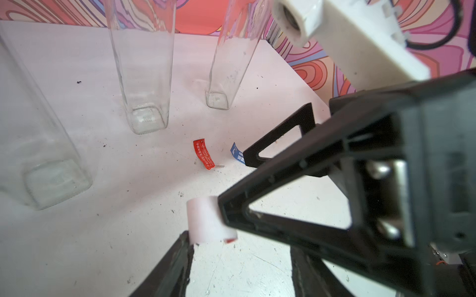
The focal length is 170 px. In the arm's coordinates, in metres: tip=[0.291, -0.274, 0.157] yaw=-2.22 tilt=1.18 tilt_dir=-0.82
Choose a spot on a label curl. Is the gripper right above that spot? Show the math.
Label curl: pixel (210, 220)
Going straight down, the gripper lands at: (239, 239)
Offset right in the picture ≈ -0.019 m
Offset up in the picture ≈ 0.005 m
Picture right, in the arm's axes = (cos(yaw), sin(yaw)) = (cos(-2.22), sin(-2.22)) = (-0.605, -0.797)
Picture up, in the arm's axes = (-sin(yaw), cos(yaw)) = (0.797, -0.605)
Move = offset right * picture right + offset up * picture up = -0.019 * (-0.605, -0.797) + 0.005 * (0.797, -0.605) = (0.015, 0.012) m
Target = tip + move = (0.291, -0.274) + (0.015, 0.012) = (0.306, -0.262) m
Distance to move = sqrt(0.015^2 + 0.012^2) = 0.019 m
Lined up (within 0.02 m)? 0.019 < 0.02, so yes
